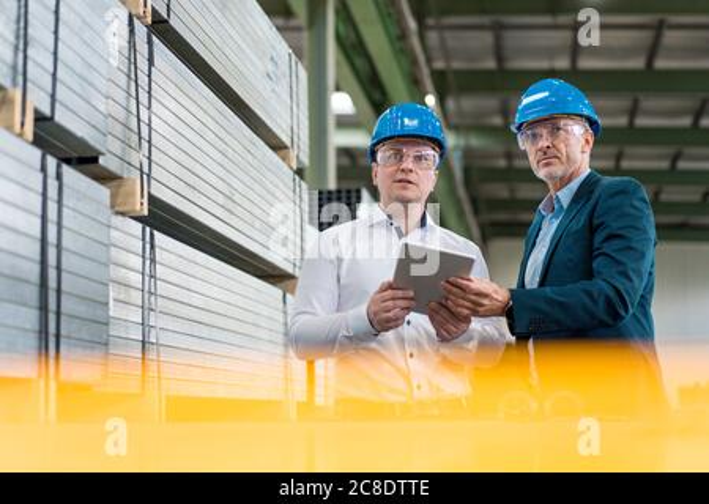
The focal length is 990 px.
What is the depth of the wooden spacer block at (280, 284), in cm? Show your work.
Opposite edges: (264, 280), (297, 282)
True span ≈ 17.9 cm
Span in pixels = sqrt((297 - 264)^2 + (282 - 280)^2) = 33 px
Depth = focal length * true span / span in pixels = 990 * 17.9 / 33 = 537.0 cm
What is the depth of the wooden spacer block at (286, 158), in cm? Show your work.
Opposite edges: (278, 149), (296, 169)
True span ≈ 14.2 cm
Span in pixels = sqrt((296 - 278)^2 + (169 - 149)^2) = 27 px
Depth = focal length * true span / span in pixels = 990 * 14.2 / 27 = 520.7 cm
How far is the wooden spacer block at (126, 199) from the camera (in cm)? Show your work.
Opposite edges: (109, 196), (148, 196)
True span ≈ 12.2 cm
Span in pixels = 148 - 109 = 39 px
Depth = focal length * true span / span in pixels = 990 * 12.2 / 39 = 309.7 cm
